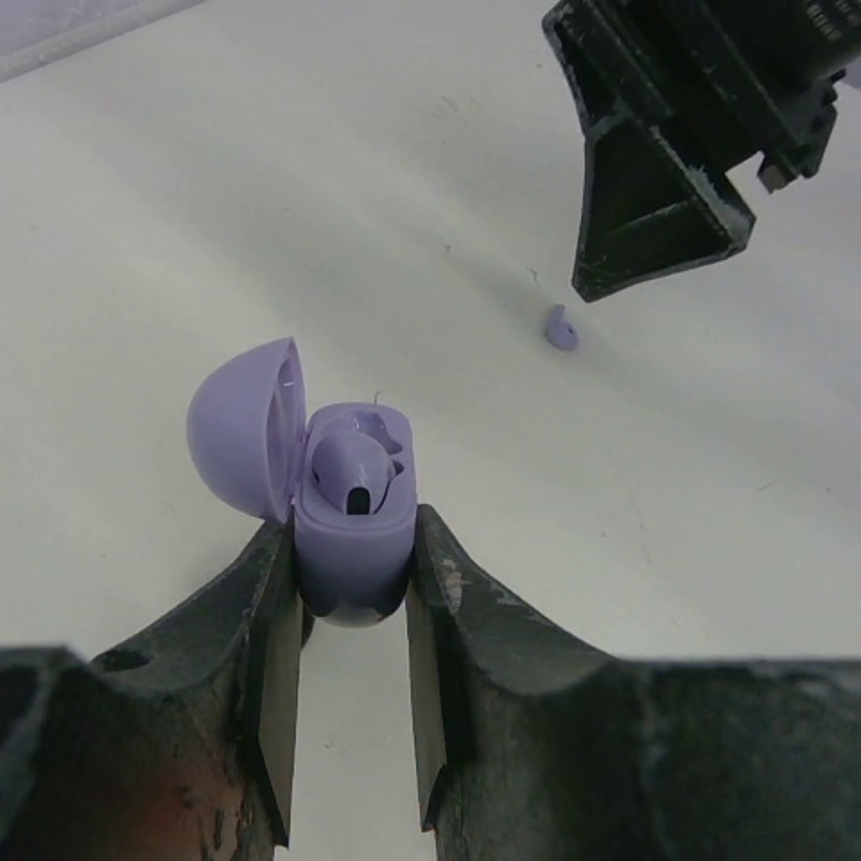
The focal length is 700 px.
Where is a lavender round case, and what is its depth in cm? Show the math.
Location: (338, 470)
Edge pixels: (230, 360), (406, 572)
Size in pixels = sqrt((406 - 230)^2 + (572 - 360)^2) = 276 px
Real size: about 4.6 cm
Distance = focal length * real size / size in pixels = 700 * 4.6 / 276 = 11.7 cm
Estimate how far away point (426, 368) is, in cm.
39.5
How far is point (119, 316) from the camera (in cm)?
40.5
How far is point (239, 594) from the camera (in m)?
0.096
